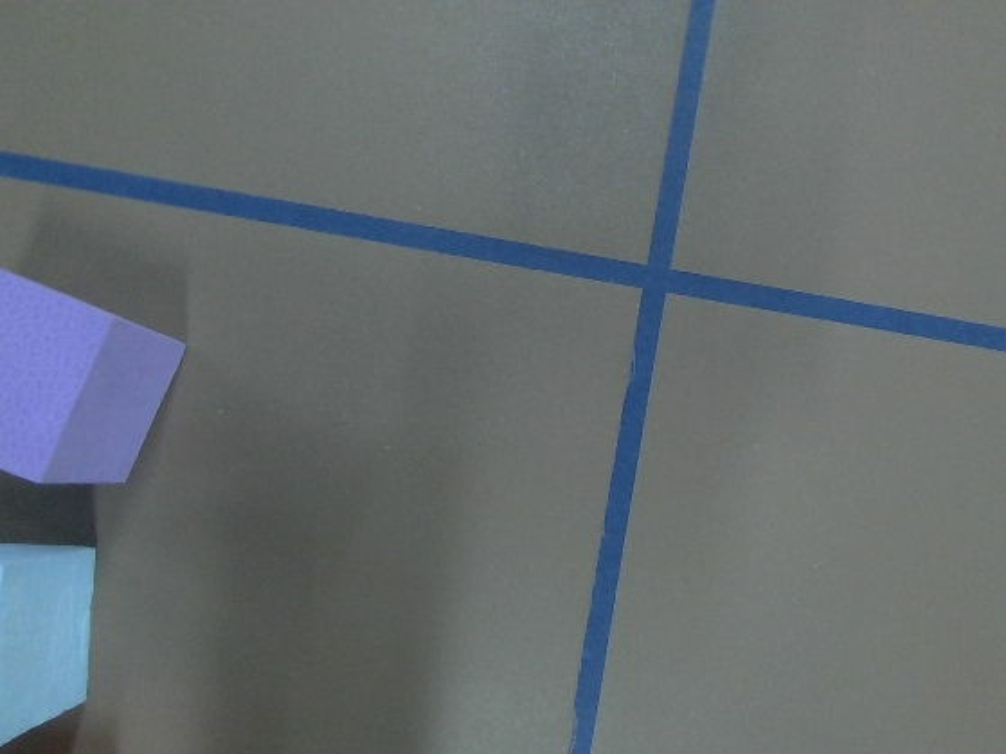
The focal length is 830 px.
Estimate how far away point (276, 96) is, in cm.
34.5
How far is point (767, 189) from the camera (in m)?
0.357
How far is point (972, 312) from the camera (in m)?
0.360
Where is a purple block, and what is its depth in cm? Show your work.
Position in the image: (85, 373)
Opposite edges: (23, 478), (93, 308)
Apparent span = √((93 − 23)² + (478 − 308)²) = 184 px
True span ≈ 6.1 cm
Distance = focal length × true span ÷ apparent span = 830 × 6.1 ÷ 184 = 27.5 cm
